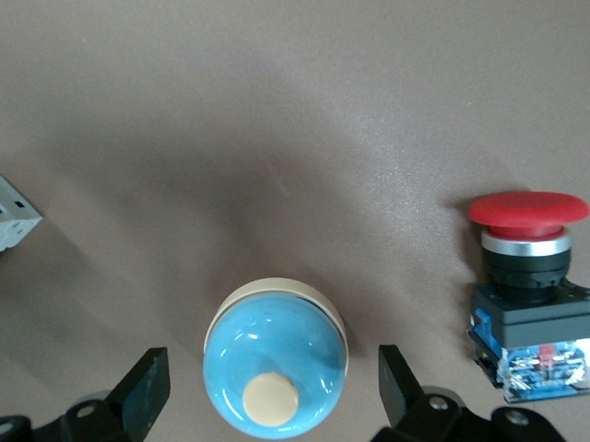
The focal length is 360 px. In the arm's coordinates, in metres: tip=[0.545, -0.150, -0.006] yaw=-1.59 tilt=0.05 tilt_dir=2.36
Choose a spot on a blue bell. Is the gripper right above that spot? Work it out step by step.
Blue bell: pixel (274, 368)
Where the gripper would land: (273, 352)
Error right in the image ≈ 0.004 m
Error up in the image ≈ 0.013 m (measured in the arm's xy plane; from this camera angle, the point appears below the landing spot)
Image right, in the arm's axes = (cos(yaw), sin(yaw)) = (cos(-1.59), sin(-1.59)) = (-0.019, -1.000)
Image up, in the arm's axes = (-sin(yaw), cos(yaw)) = (1.000, -0.019)
Move = error right × image right + error up × image up = 0.004 × (-0.019, -1.000) + 0.013 × (1.000, -0.019) = (0.013, -0.004) m
Target = tip + move = (0.545, -0.150) + (0.013, -0.004) = (0.558, -0.154) m
Distance to move = √(0.013² + (-0.004)²) = 0.014 m
Lined up (within 0.02 m)? 0.014 < 0.02, so yes
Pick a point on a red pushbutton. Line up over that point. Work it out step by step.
Red pushbutton: pixel (530, 280)
Where the gripper would land: (273, 352)
Error right in the image ≈ 0.097 m
Error up in the image ≈ 0.043 m
Image right, in the arm's axes = (cos(yaw), sin(yaw)) = (cos(-1.59), sin(-1.59)) = (-0.019, -1.000)
Image up, in the arm's axes = (-sin(yaw), cos(yaw)) = (1.000, -0.019)
Move = error right × image right + error up × image up = 0.097 × (-0.019, -1.000) + 0.043 × (1.000, -0.019) = (0.041, -0.098) m
Target = tip + move = (0.545, -0.150) + (0.041, -0.098) = (0.586, -0.248) m
Distance to move = √(0.041² + (-0.098)²) = 0.106 m
Lined up before the move (within 0.02 m)? 0.106 ≥ 0.02, so no
